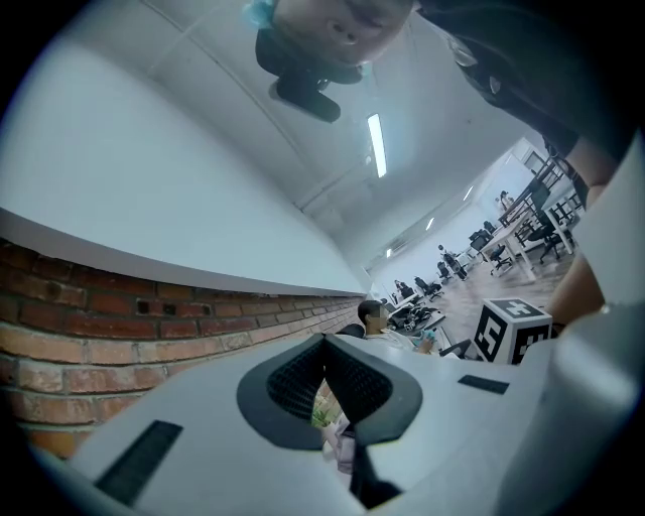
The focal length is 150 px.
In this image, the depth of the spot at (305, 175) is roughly 207.4 cm.
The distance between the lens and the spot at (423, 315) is 136.9 cm.
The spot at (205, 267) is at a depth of 35.6 cm.
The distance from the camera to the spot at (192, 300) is 38.5 cm.
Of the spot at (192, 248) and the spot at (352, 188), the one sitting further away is the spot at (352, 188).
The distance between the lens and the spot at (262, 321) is 59.3 cm.
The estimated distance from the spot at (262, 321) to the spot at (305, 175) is 211.3 cm.
